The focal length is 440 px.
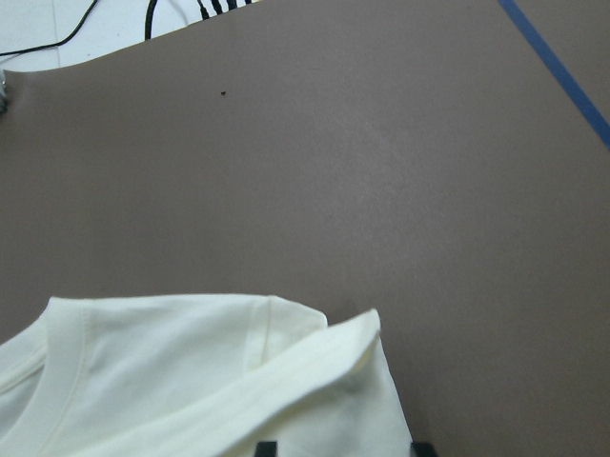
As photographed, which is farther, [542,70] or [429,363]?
[542,70]

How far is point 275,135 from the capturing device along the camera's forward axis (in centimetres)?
29.7

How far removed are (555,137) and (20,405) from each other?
34.9 centimetres

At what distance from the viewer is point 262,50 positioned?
329 millimetres

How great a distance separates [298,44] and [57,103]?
187 millimetres

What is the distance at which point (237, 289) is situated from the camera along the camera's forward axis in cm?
25.6

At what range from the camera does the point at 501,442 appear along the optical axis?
208 mm

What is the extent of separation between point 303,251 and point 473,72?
0.555 feet

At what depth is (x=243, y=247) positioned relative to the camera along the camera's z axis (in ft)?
0.875

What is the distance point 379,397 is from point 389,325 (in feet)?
0.125

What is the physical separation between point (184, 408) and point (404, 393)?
0.114 meters

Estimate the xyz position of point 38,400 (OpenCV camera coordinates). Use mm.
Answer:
(-149, 96, 244)

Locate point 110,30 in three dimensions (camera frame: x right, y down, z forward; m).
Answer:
(-0.227, -0.228, 0.510)

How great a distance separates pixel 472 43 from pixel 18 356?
354mm

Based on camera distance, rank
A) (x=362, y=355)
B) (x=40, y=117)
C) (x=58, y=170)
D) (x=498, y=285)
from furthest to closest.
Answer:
(x=40, y=117) → (x=58, y=170) → (x=498, y=285) → (x=362, y=355)

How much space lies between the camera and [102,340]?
25.3 centimetres

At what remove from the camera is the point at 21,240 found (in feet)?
0.944

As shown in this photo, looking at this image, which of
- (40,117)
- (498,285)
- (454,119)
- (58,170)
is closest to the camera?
(498,285)

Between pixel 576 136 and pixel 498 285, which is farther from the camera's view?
pixel 576 136

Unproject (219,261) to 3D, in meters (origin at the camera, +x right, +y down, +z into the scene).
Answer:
(-0.052, 0.021, 0.265)

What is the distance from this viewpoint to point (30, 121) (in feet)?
1.076

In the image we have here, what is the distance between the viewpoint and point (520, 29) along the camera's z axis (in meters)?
0.307

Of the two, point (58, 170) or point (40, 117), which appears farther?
point (40, 117)
